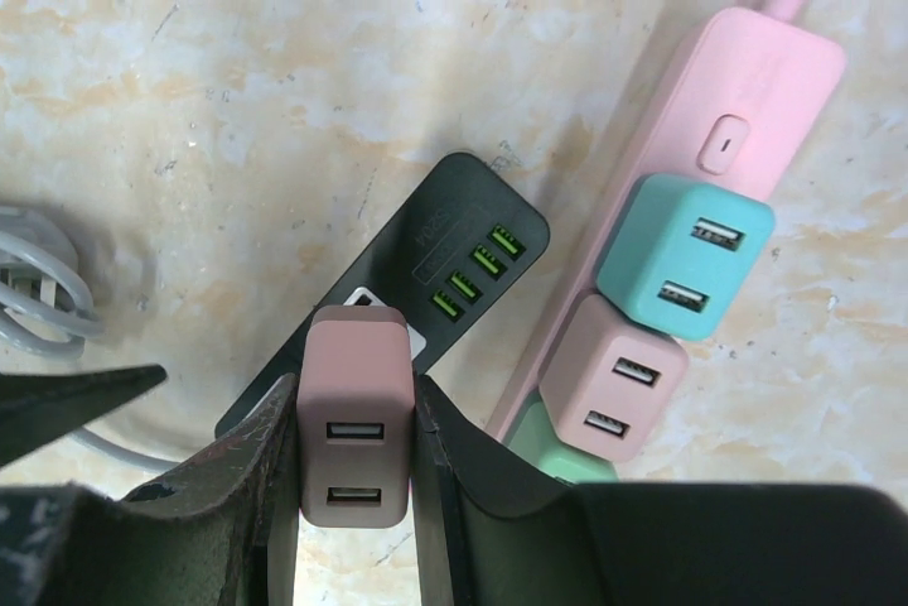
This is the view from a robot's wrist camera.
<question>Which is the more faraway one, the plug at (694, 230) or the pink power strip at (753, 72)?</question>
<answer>the pink power strip</answer>
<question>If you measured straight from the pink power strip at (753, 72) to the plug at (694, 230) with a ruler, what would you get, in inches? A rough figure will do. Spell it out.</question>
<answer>three inches</answer>
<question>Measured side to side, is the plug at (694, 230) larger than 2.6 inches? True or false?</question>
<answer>false</answer>
